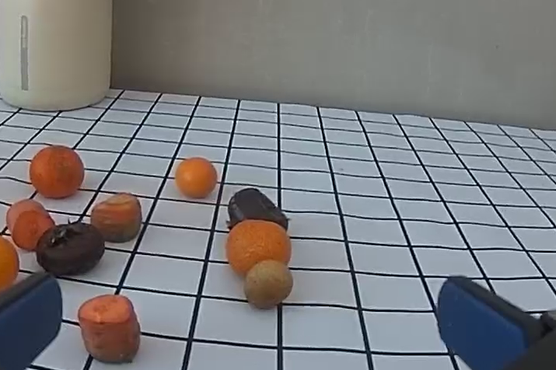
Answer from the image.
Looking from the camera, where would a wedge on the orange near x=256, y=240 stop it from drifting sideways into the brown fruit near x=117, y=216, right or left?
Left
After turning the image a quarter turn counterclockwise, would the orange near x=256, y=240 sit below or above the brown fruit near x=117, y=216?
Above
